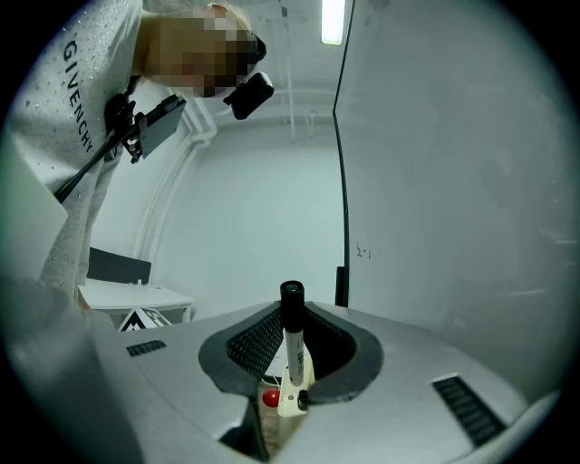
Question: Between point (x=304, y=177) and the whiteboard marker, which is nearer the lens? Answer null if you can't see it.
Answer: The whiteboard marker is the nearer one.

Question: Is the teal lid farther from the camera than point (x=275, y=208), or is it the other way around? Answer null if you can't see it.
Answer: null

Question: More than 1.1 metres between the camera and point (x=236, y=128)? Return a boolean.
Answer: True

Question: What's the distance from my viewpoint to point (x=267, y=275), in meters?
Answer: Point (x=267, y=275) sits about 1.41 metres away.

